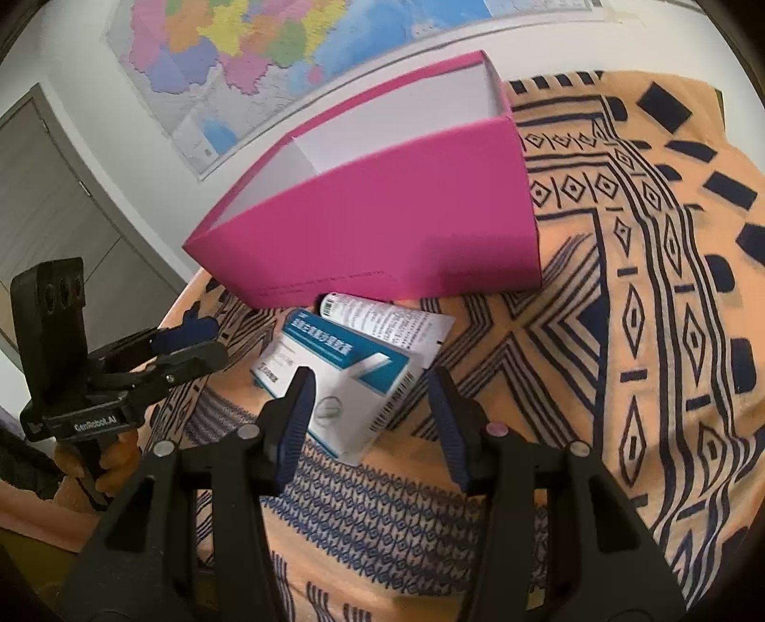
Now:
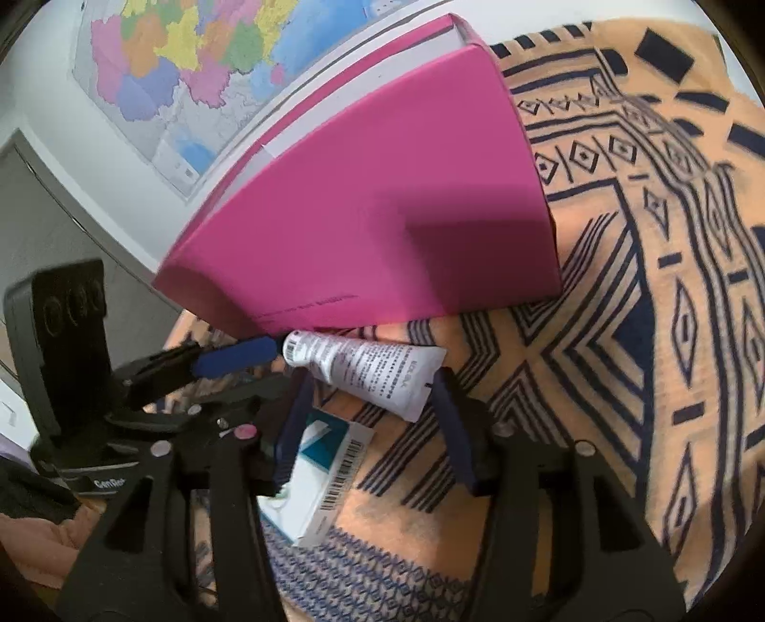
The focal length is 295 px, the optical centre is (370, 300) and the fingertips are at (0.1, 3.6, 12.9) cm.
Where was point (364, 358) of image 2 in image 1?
[390, 317]
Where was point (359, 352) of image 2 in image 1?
[387, 312]
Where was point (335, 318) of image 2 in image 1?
[362, 290]
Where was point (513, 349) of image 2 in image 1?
[503, 322]
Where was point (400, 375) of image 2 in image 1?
[418, 332]
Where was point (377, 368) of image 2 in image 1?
[400, 325]
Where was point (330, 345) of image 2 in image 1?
[363, 305]
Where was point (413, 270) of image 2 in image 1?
[428, 265]
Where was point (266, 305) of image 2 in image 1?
[299, 275]
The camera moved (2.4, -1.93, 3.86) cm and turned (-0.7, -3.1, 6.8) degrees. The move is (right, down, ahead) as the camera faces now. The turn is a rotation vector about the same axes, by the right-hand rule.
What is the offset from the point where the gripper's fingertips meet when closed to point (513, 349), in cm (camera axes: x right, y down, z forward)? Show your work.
In image 1: (503, 322)
Lens distortion: too large to triangulate
Estimated depth ≈ 11.1 cm
Right of the camera ≈ 5.9 cm
Down from the camera ≈ 2.1 cm
From the fingertips = (right, down, depth) - fingertips = (5.9, 2.1, 11.1) - (0.1, 3.6, 12.9) = (5.8, -1.5, -1.8) cm
Between the fingers? no
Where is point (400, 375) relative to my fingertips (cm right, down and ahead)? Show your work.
In image 1: (418, 332)
Lens distortion: small
Without the rotation = (418, 332) rotated by (0.7, 3.1, -6.8) degrees = (438, 322)
Disparity in y = 322 - 375 = -53 px
Pixels from centre = 322 - 300 = 22 px
Depth = (focal length · move down - pixels from centre · move ahead) / disparity = (295 · (-1.93) - 22 · 3.86) / (-53) = (-569.35 - 84.92) / (-53) = -654.27 / (-53) = 12.3 cm
Right of the camera = (x - centre x) · depth / focal length = (400 - 370) · 12.3 / 295 = 1.3 cm
Down from the camera = (y - centre y) · depth / focal length = (375 - 300) · 12.3 / 295 = 3.1 cm
From the fingertips = (right, down, depth) - fingertips = (1.3, 3.1, 12.3) - (0.1, 3.6, 12.9) = (1.2, -0.5, -0.6) cm
Between the fingers? yes
